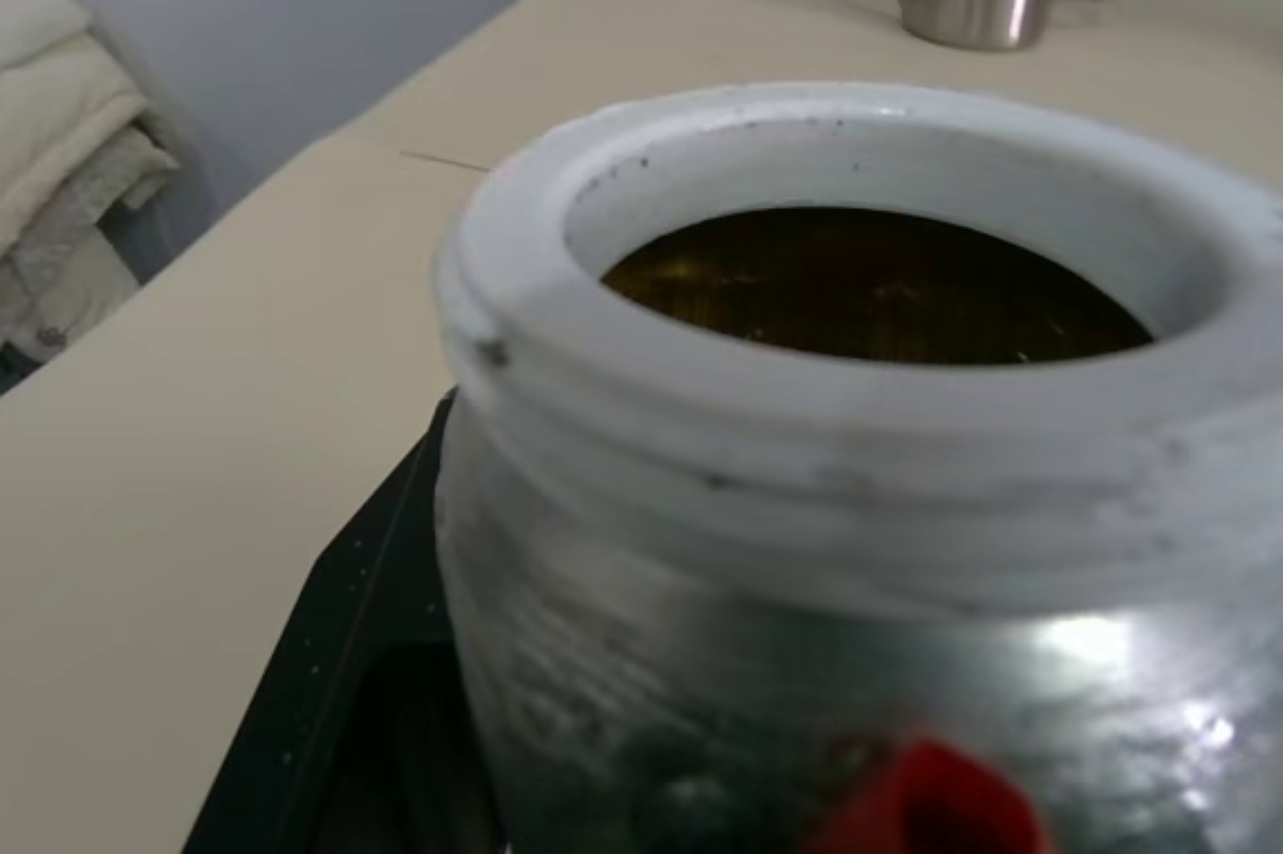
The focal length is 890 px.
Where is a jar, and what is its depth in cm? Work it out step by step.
Pixel: (889, 521)
Edges: (909, 88), (909, 729)
Apparent span = 729 - 88 = 641 px
Actual span ≈ 4.8 cm
Distance = focal length * actual span / apparent span = 890 * 4.8 / 641 = 6.7 cm
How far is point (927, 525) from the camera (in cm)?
6.0
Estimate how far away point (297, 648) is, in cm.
6.3
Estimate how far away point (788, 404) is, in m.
0.06
